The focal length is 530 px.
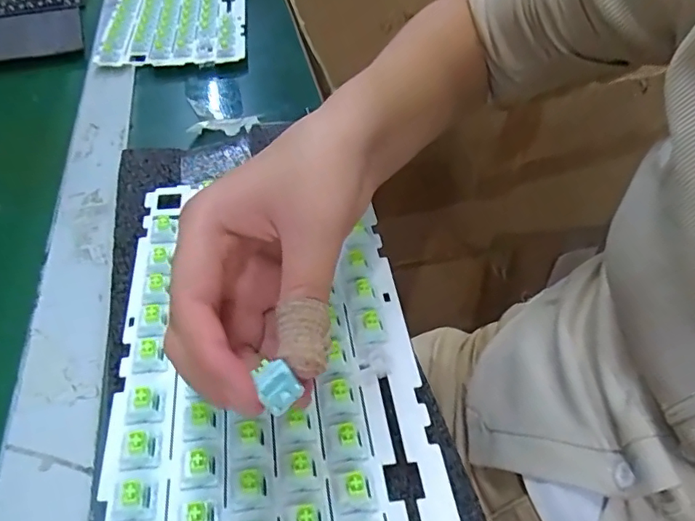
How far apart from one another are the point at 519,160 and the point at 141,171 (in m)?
0.61

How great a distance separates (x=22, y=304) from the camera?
0.71 metres

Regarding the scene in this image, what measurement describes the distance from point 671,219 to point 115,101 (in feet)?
1.24

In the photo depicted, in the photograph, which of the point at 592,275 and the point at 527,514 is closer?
the point at 527,514

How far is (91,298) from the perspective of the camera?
10.95 inches

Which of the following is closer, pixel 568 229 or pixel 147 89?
pixel 147 89

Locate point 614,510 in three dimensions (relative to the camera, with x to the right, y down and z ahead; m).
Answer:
(0.132, 0.125, 0.281)

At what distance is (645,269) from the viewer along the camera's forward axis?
25.2 cm

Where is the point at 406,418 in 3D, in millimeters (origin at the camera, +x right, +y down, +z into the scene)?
(23, 64, 219)

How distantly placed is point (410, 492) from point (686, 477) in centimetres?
13.9

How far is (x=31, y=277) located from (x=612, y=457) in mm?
713

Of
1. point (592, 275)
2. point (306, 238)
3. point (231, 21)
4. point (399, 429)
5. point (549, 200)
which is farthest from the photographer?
point (549, 200)

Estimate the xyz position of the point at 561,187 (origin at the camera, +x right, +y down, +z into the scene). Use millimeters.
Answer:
(313, -109, 823)

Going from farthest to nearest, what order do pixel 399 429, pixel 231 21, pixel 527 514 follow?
pixel 231 21 → pixel 527 514 → pixel 399 429

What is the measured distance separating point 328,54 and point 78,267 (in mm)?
922

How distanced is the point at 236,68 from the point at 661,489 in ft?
1.35

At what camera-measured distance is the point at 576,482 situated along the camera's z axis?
29.8cm

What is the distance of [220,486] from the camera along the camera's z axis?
0.636 ft

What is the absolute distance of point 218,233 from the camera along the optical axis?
0.19m

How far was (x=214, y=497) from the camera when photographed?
0.19 m

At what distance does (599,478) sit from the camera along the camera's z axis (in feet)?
0.95

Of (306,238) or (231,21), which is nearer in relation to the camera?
(306,238)

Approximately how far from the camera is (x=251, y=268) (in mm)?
211
